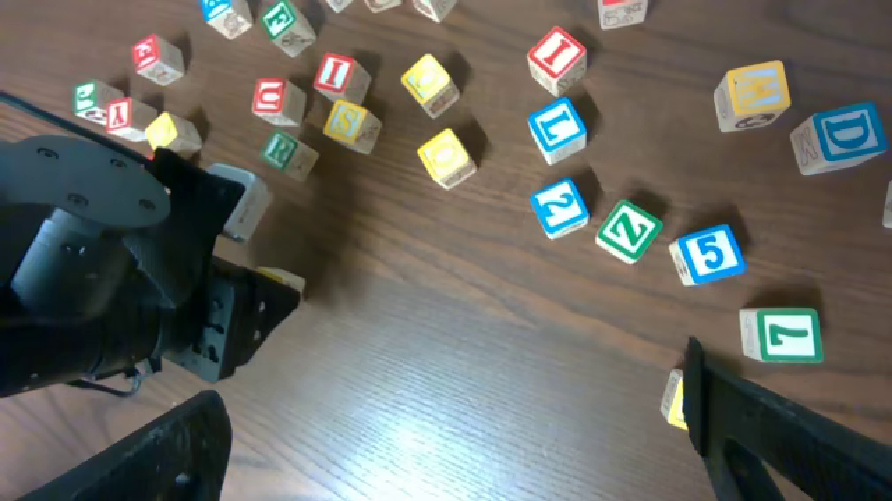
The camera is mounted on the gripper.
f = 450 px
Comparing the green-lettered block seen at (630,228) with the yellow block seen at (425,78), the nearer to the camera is the green-lettered block.
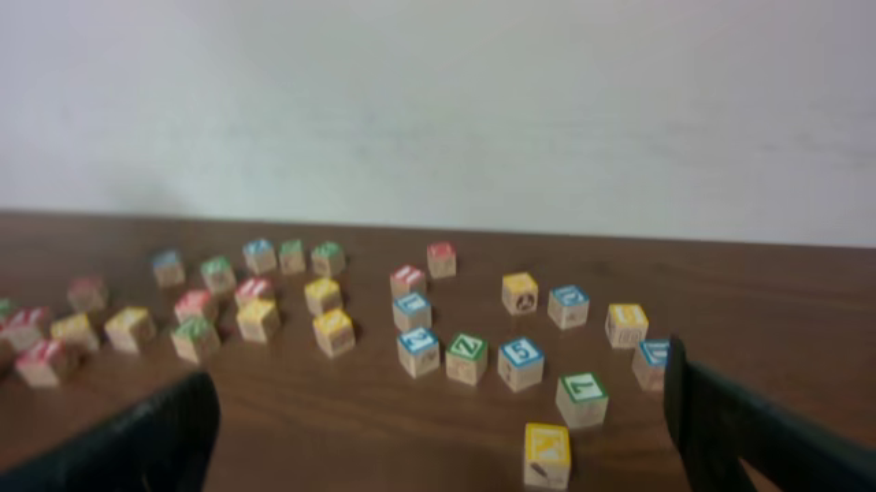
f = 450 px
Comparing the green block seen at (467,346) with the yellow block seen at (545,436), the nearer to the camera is the yellow block.
